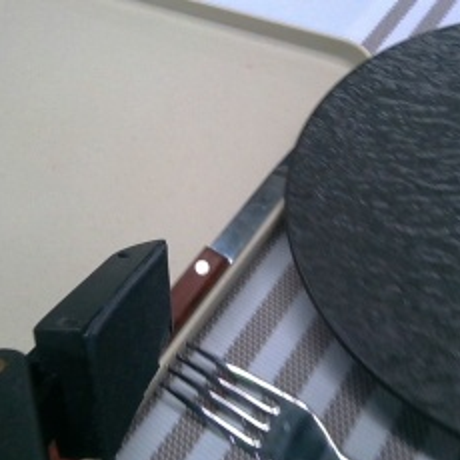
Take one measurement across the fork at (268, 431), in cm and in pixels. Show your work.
Actual span ≈ 2.3 cm
Edges: (255, 455), (290, 396)
Span in the image = √((290 - 255)² + (455 - 396)²) = 69 px
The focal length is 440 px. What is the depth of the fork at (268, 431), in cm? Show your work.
Depth = focal length · actual span / span in the image = 440 · 2.3 / 69 = 14.7 cm
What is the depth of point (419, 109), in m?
0.204
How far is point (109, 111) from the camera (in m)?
0.261
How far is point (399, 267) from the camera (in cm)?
16.4
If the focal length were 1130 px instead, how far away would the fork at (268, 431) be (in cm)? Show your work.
Depth = focal length · actual span / span in the image = 1130 · 2.3 / 69 = 37.7 cm
